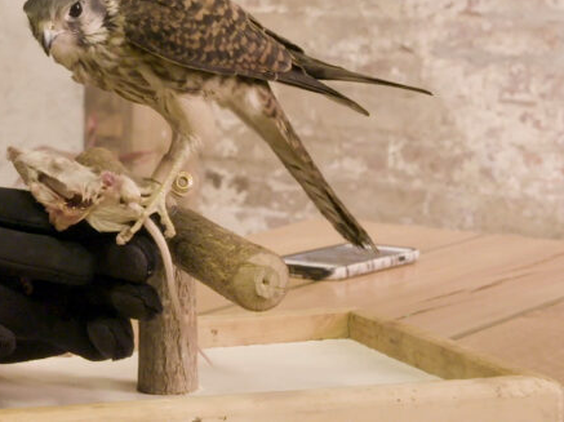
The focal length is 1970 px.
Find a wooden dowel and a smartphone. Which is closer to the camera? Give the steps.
Wooden dowel: pixel (213, 270), depth ≈ 101.8 cm
Smartphone: pixel (346, 261), depth ≈ 158.5 cm
Depths: 101.8 < 158.5
Answer: wooden dowel
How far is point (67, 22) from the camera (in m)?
1.118
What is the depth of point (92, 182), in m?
0.983
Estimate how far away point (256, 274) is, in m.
0.994
